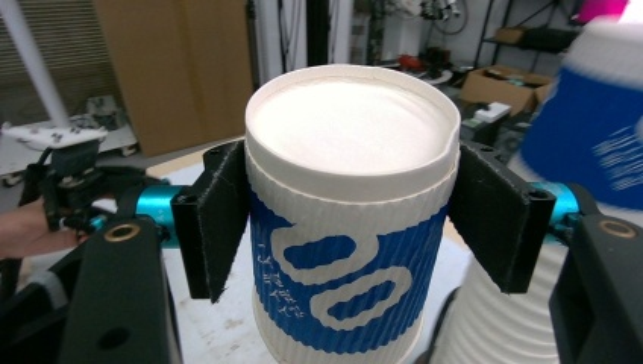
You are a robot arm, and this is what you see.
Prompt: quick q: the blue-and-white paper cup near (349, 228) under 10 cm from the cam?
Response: yes

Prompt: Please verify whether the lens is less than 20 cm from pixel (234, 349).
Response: no

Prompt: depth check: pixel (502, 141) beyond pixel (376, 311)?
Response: yes

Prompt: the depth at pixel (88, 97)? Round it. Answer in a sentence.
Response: The range from the camera to pixel (88, 97) is 207 cm.

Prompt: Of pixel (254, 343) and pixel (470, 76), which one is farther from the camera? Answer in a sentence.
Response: Between pixel (470, 76) and pixel (254, 343), the one lying at greater depth is pixel (470, 76).

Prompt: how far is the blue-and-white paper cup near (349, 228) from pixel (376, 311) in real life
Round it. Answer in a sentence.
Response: distance from pixel (376, 311) to the blue-and-white paper cup near (349, 228) is roughly 3 cm

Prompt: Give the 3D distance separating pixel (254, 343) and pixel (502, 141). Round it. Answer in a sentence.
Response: Between pixel (254, 343) and pixel (502, 141), the distance is 167 cm.

